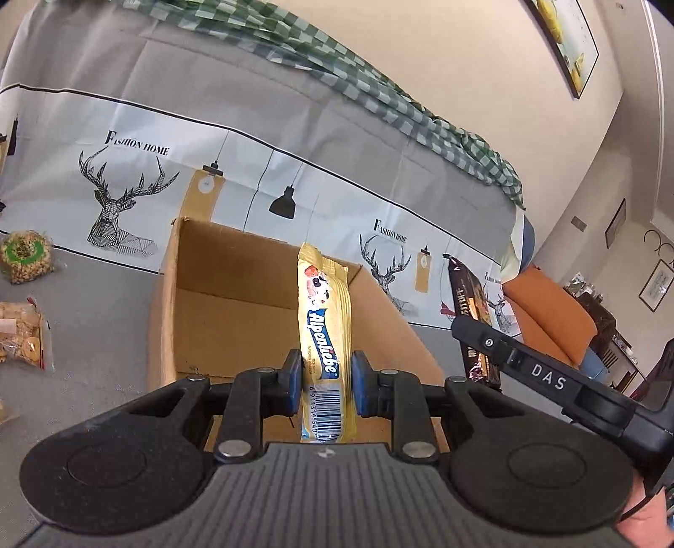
front-most of the point at (196, 133), the point at (421, 35)	The point at (196, 133)
viewer distance to the point at (325, 245)	68.4 cm
the point at (554, 257) observed depth	242.3 cm
estimated depth of the point at (149, 241)	45.6 cm
estimated depth of the point at (226, 442)	6.1 cm
the point at (366, 36) range from camera	63.5 cm
